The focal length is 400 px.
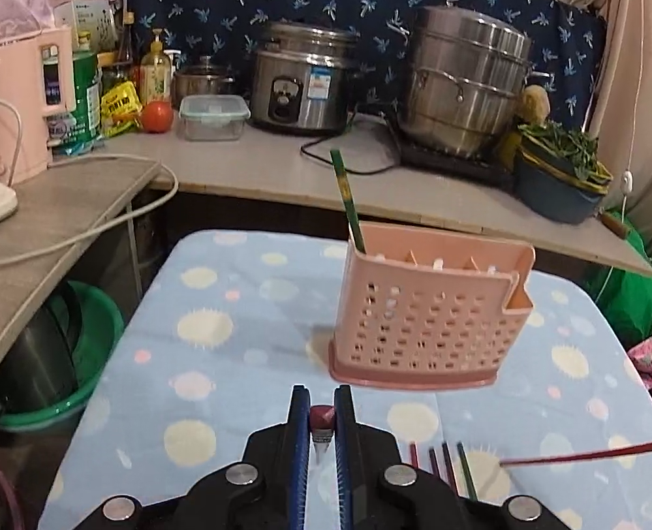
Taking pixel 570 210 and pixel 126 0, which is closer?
pixel 570 210

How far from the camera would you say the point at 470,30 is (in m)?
0.667

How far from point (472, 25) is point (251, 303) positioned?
67.8 cm

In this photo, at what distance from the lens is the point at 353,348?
0.363m

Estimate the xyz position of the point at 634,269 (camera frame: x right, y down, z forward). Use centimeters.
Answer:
(68.2, -0.3, 69.5)

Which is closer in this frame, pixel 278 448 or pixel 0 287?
pixel 278 448

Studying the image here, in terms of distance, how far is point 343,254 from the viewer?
582 mm

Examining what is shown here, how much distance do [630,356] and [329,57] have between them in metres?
1.039

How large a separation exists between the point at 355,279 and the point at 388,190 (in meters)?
0.426

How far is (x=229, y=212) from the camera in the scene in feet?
2.344

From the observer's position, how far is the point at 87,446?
0.899ft

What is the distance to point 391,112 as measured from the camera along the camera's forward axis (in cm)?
115.5

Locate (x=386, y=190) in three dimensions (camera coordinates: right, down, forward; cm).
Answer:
(10.9, -13.4, 71.2)

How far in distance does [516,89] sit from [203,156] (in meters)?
0.673

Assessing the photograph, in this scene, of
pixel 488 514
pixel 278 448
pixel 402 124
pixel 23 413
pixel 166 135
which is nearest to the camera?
pixel 488 514

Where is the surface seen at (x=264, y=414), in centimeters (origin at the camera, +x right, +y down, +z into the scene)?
(-5.5, 13.3, 33.9)

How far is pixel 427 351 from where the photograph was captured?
361mm

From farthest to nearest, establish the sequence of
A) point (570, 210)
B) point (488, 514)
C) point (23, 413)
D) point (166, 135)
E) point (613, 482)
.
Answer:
point (166, 135)
point (570, 210)
point (23, 413)
point (613, 482)
point (488, 514)

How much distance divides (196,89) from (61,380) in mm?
777

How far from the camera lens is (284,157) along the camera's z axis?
0.775m

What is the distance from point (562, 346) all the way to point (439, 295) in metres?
0.278

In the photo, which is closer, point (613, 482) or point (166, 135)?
point (613, 482)

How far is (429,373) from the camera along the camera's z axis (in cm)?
37.9
